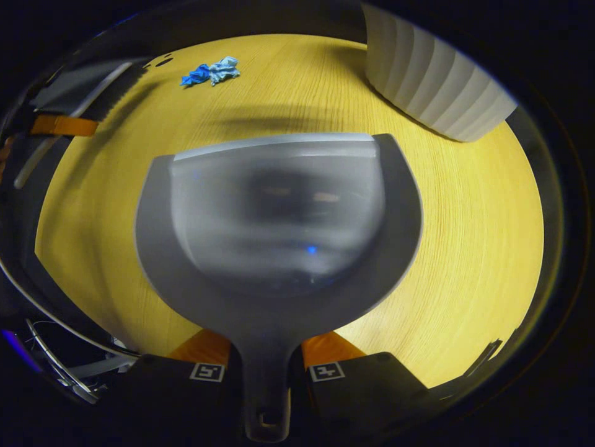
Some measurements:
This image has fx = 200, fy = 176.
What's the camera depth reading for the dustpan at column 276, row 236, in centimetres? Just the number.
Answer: 14.8
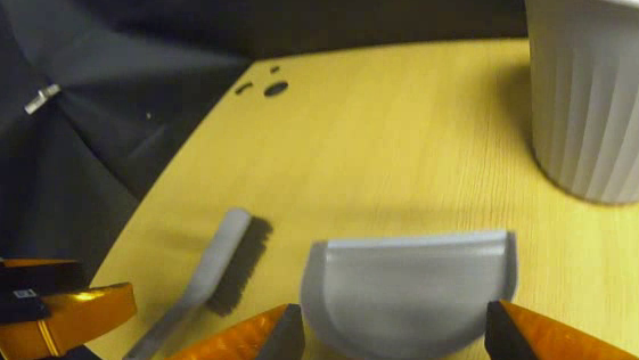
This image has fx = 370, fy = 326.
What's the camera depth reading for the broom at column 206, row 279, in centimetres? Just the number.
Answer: 34.3
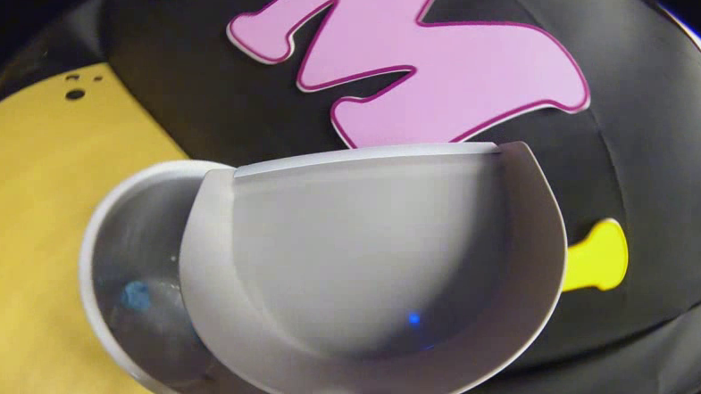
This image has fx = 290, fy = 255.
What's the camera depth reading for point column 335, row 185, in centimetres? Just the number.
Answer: 17.0
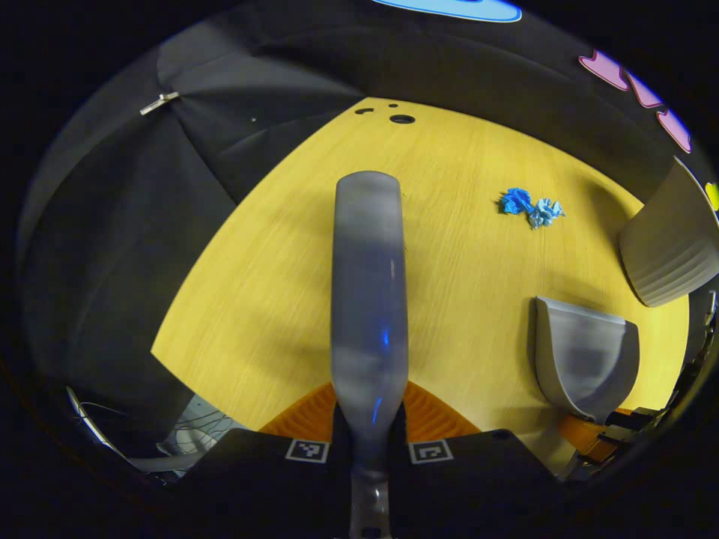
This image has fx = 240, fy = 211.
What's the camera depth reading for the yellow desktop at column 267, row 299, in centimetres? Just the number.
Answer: 25.1
